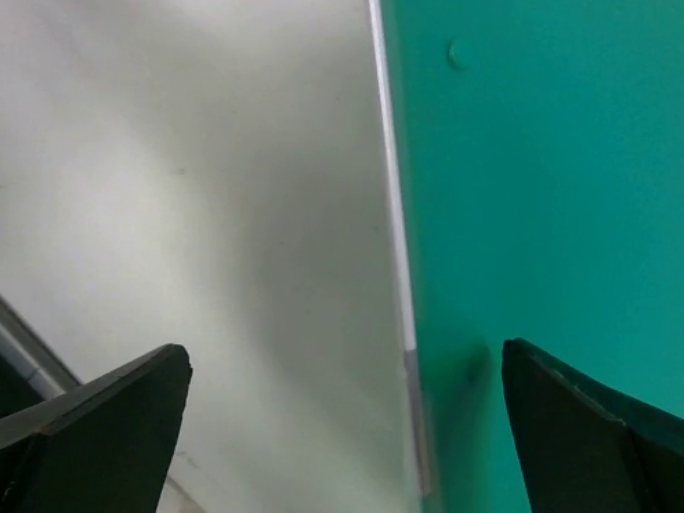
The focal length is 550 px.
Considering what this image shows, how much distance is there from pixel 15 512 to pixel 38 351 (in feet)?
0.804

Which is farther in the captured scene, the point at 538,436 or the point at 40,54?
the point at 40,54

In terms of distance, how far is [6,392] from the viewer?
0.934ft

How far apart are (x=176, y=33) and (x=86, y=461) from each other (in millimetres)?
291

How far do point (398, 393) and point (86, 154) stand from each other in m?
0.218

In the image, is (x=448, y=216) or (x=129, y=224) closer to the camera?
(x=448, y=216)

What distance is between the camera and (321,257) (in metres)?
0.296

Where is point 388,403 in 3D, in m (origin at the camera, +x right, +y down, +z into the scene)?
(0.024, 0.076, 0.278)

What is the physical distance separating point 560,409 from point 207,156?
254 millimetres

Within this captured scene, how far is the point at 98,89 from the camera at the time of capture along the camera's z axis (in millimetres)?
322

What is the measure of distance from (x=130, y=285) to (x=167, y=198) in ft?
0.169

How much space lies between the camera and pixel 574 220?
0.599ft

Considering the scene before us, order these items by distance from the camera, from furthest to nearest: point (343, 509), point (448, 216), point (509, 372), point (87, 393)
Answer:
point (343, 509) → point (448, 216) → point (509, 372) → point (87, 393)

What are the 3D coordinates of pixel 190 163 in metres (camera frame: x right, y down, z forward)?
(-0.085, -0.051, 0.310)

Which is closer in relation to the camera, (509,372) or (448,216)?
(509,372)

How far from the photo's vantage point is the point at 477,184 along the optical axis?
0.555 ft

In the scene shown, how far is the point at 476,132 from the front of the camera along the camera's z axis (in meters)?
0.172

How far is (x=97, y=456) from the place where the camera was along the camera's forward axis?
9.9 centimetres

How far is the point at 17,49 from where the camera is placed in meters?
0.330

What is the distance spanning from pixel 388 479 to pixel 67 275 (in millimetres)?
202

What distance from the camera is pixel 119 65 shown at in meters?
0.325

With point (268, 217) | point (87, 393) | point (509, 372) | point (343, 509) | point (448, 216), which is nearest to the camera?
point (87, 393)

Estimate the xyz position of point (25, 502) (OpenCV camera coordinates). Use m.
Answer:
(-0.046, 0.036, 0.078)
